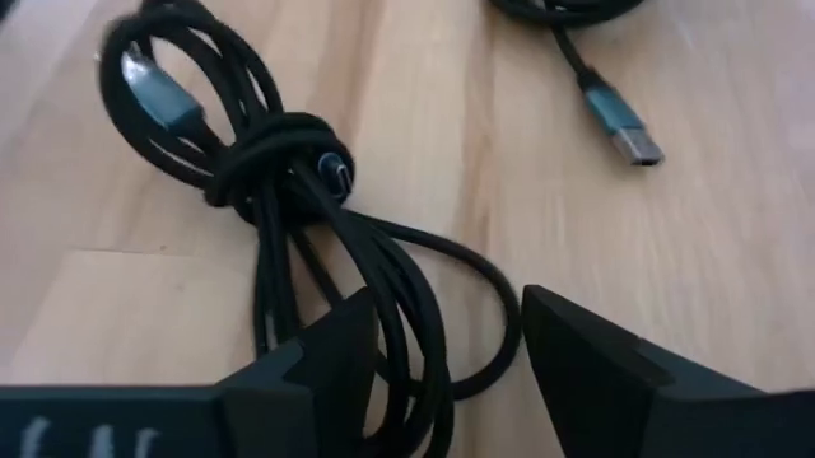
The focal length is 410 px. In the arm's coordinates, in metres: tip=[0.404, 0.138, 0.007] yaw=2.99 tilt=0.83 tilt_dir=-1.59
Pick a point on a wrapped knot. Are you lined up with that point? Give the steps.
Wrapped knot: at (283, 158)
Where the gripper would land if it went straight down: (450, 308)
Offset right in the image ≈ -0.039 m
Offset up in the image ≈ 0.032 m
Image right, in the arm's axes = (cos(yaw), sin(yaw)) = (cos(2.99), sin(2.99)) = (-0.989, 0.151)
Image up, in the arm's axes = (-sin(yaw), cos(yaw)) = (-0.151, -0.989)
Move = offset right × image right + offset up × image up = -0.039 × (-0.989, 0.151) + 0.032 × (-0.151, -0.989) = (0.034, -0.038) m
Goal = tip + move = (0.404, 0.138) + (0.034, -0.038) = (0.438, 0.100) m
Distance to move = √(0.034² + (-0.038)²) = 0.051 m
Lined up (within 0.02 m)? 0.051 ≥ 0.02, so no
